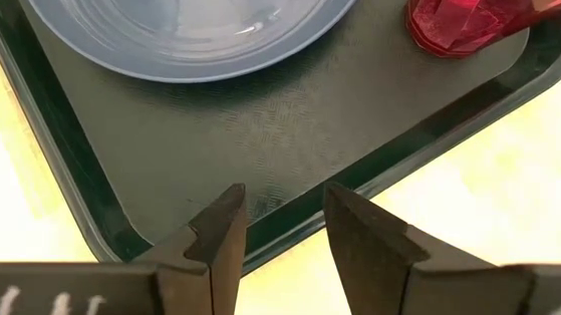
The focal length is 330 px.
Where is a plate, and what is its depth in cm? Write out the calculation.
Location: (176, 19)
Opposite edges: (43, 20), (337, 20)
Size in the image = 337 - 43 = 294 px
Real size ≈ 17.6 cm
Distance = focal length × real size / size in the image = 330 × 17.6 / 294 = 19.8 cm
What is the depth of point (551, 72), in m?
0.189
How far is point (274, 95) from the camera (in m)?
0.211
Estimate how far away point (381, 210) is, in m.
0.083
